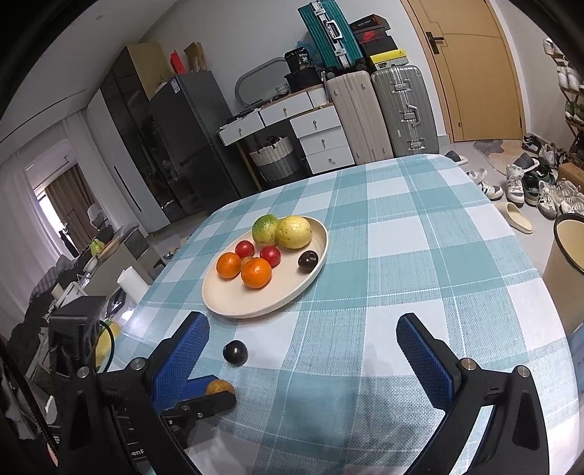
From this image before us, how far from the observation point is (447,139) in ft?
5.070

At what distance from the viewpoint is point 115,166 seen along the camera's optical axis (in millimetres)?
2386

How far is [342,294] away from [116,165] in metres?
3.481

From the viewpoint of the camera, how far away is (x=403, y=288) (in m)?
0.206

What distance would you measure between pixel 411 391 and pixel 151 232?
368.0 cm

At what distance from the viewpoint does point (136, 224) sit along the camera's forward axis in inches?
63.37

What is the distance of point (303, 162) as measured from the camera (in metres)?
1.826

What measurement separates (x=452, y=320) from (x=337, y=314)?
0.114 meters

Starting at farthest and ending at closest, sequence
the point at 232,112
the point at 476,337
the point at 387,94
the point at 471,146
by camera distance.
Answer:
1. the point at 232,112
2. the point at 471,146
3. the point at 387,94
4. the point at 476,337

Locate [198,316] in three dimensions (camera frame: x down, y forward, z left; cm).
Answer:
(3.8, 10.0, 4.6)

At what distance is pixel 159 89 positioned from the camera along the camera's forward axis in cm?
160.2

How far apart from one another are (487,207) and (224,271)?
40.2 cm

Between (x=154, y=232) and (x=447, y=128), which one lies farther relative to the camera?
(x=154, y=232)

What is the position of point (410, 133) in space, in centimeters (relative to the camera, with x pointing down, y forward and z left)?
(-71.8, 127.3, -78.2)

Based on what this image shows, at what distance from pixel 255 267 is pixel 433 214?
0.254 m

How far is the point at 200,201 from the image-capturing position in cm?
226.8

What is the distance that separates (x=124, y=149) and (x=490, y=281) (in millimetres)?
3325

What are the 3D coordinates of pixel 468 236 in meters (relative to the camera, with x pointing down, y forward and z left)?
(-0.005, 0.214, -0.212)

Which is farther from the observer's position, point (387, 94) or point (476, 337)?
point (387, 94)

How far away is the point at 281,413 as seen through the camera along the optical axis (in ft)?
0.493

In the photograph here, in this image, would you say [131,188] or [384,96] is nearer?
[384,96]

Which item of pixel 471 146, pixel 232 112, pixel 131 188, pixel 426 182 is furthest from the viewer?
pixel 131 188

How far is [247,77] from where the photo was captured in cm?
172.1
